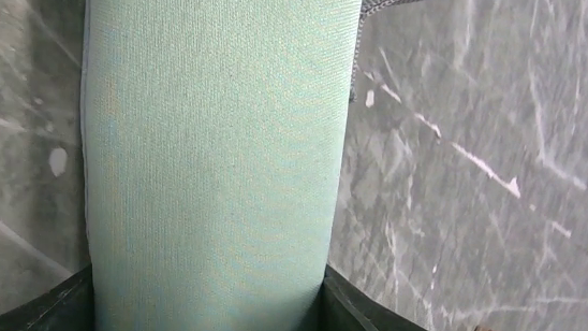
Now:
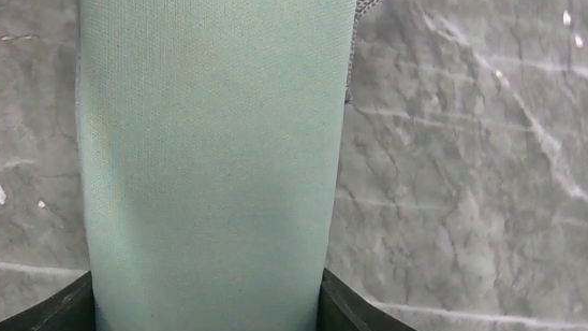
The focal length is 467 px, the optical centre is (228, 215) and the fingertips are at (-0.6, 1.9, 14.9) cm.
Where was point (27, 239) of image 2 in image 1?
[54, 222]
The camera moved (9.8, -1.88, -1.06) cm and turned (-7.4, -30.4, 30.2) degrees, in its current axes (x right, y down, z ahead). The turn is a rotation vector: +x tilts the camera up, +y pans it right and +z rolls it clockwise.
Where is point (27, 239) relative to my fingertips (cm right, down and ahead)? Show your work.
Match in image 1: (54, 222)
Lens distortion: small
Corrected for the turn = (54, 222) rotated by (7.4, 30.4, -30.2) degrees = (309, 183)
Shift in x = 309 - 27 = 282 px
Pixels from centre = 309 - 228 = 81 px
Depth = (focal length * move right - pixels from centre * move ahead) / shift = (467 * 9.8 - 81 * (-1.06)) / 282 = (4576.6 - (-85.86)) / 282 = 4662.46 / 282 = 16.5 cm
Right of the camera = (x - centre x) * depth / focal length = (27 - 228) * 16.5 / 467 = -7.1 cm
Down from the camera = (y - centre y) * depth / focal length = (239 - 215) * 16.5 / 467 = 0.8 cm
From the fingertips = (right, down, depth) - fingertips = (-7.1, 0.8, 16.5) - (-0.6, 1.9, 14.9) = (-6.5, -1.1, 1.6) cm
Would closing now pinch that exact spot? no
